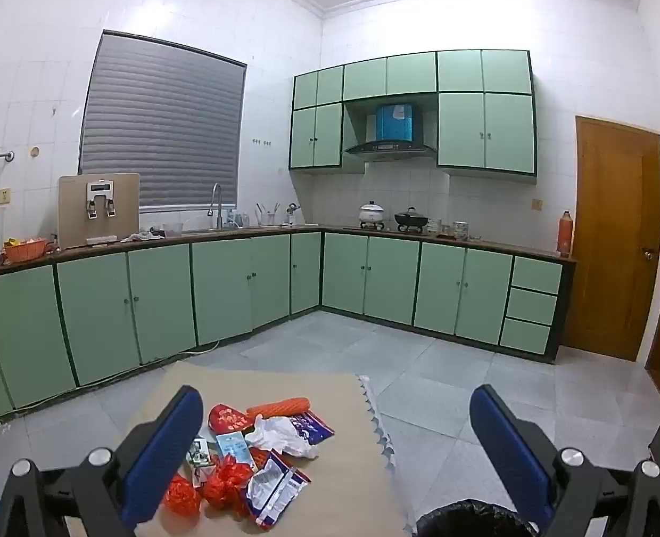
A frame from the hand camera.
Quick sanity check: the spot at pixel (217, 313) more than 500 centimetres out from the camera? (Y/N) N
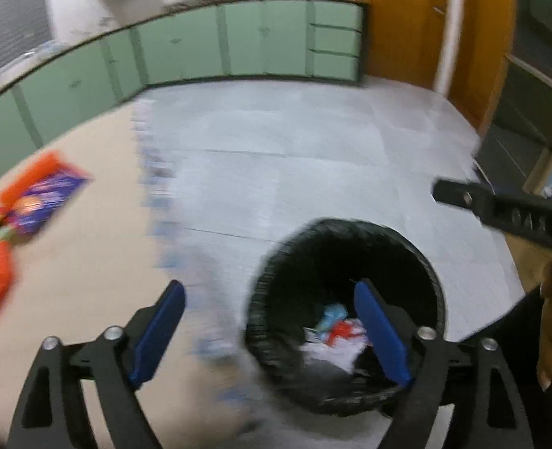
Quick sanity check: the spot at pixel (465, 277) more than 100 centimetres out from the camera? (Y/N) N
